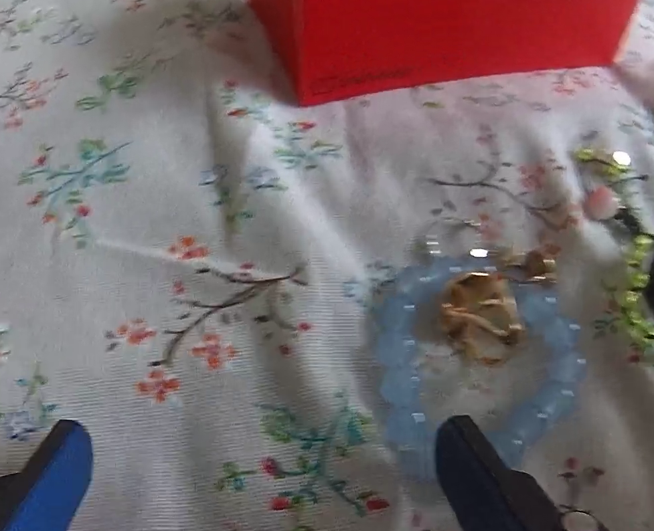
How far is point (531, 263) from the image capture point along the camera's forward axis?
157mm

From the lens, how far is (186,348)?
0.439 ft

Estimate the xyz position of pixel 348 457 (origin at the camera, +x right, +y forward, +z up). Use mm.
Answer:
(6, 121, -50)

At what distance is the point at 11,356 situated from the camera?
5.05 inches

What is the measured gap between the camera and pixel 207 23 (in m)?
0.212

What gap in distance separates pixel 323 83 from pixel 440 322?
0.337 ft

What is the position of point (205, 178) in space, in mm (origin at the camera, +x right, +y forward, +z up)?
(-41, 163, 30)

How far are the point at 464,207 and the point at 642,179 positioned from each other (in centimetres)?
8.9

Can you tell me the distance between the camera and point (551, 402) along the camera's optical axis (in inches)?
5.20

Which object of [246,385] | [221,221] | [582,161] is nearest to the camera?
[246,385]

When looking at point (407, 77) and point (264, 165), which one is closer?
point (264, 165)

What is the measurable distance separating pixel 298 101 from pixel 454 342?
0.367ft

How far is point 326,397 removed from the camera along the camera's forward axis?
5.05 inches

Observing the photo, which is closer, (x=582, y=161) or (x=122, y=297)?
(x=122, y=297)

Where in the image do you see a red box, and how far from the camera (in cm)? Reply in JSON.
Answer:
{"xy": [458, 27], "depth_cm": 17.8}

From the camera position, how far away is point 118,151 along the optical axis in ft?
0.552

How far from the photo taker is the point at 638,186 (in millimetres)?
174

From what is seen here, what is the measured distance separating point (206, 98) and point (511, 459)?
0.164 meters

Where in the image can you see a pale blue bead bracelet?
(553, 394)
